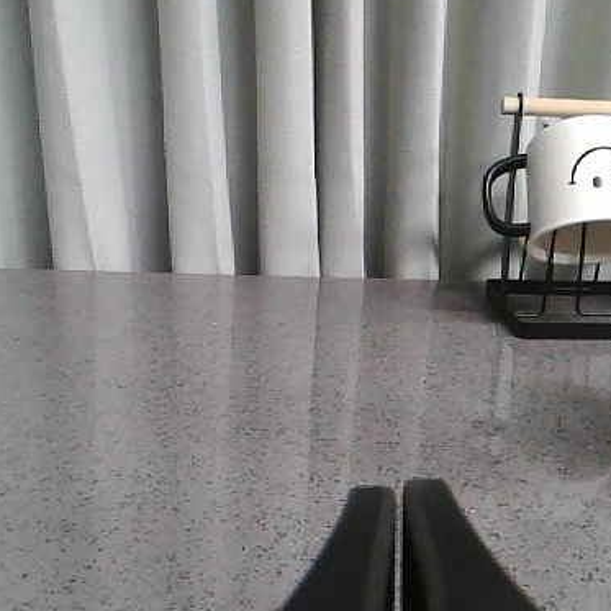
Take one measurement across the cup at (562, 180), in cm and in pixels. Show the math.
True size ≈ 11.0 cm
Opposite edges: (554, 125), (576, 263)
Size in the image = √((576 - 554)² + (263 - 125)²) = 140 px
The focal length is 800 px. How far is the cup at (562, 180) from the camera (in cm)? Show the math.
Distance = focal length × true size / size in the image = 800 × 11.0 / 140 = 62.9 cm
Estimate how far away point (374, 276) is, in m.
0.81
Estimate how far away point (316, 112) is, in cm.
74.2
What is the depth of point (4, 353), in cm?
54.6
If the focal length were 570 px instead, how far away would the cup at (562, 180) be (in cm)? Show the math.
Distance = focal length × true size / size in the image = 570 × 11.0 / 140 = 44.8 cm
